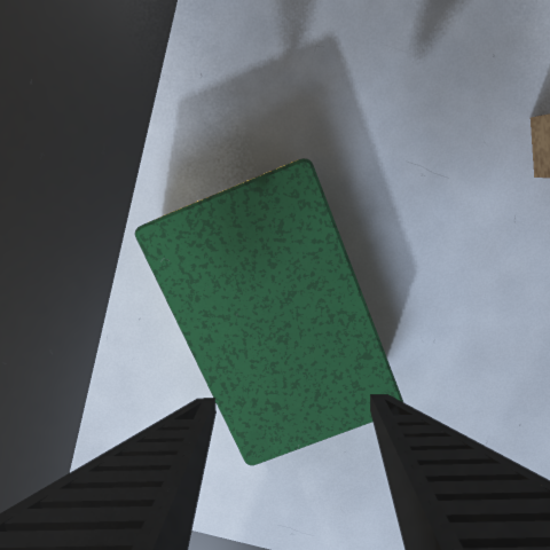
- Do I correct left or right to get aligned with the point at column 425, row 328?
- Right, no doubt.
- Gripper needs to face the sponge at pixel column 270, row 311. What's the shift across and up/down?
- The move is 0.7 centimeters to the left and 1.0 centimeters up.
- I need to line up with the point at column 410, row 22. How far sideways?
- Approximately 4.2 centimeters to the right.
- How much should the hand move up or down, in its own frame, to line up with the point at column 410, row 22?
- 10.3 centimeters up in the wrist view.
